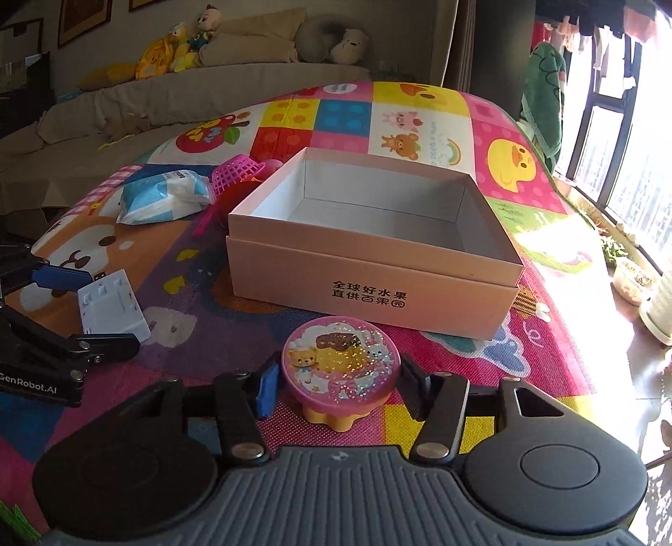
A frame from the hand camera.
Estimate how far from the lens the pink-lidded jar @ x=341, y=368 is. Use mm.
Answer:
That's 121 millimetres.
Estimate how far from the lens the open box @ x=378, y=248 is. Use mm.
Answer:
That's 188 millimetres.
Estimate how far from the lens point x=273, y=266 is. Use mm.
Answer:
That's 204 millimetres.
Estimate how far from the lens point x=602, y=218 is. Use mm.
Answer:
That's 1753 millimetres.
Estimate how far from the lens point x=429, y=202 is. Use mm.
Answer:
That's 353 millimetres.
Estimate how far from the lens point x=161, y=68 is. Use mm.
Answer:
That's 1136 millimetres.
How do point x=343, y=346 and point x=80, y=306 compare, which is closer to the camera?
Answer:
Point x=343, y=346.
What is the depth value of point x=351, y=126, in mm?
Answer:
Estimated at 509 millimetres.
